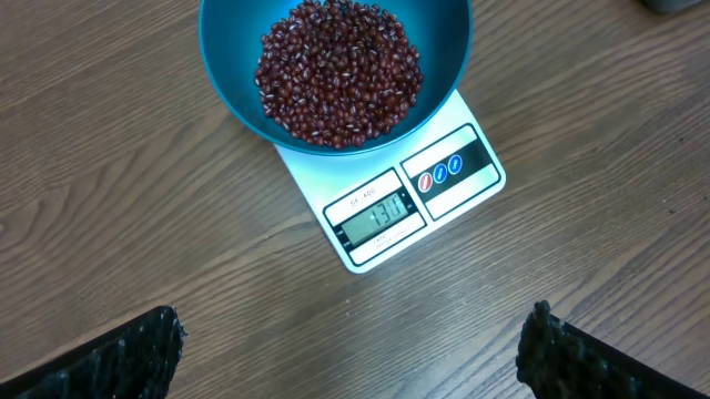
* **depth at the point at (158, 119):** 319 mm
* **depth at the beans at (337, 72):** 260 mm
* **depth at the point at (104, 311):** 304 mm
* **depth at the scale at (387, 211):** 294 mm
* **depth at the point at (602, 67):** 322 mm
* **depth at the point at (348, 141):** 263 mm
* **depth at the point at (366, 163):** 291 mm
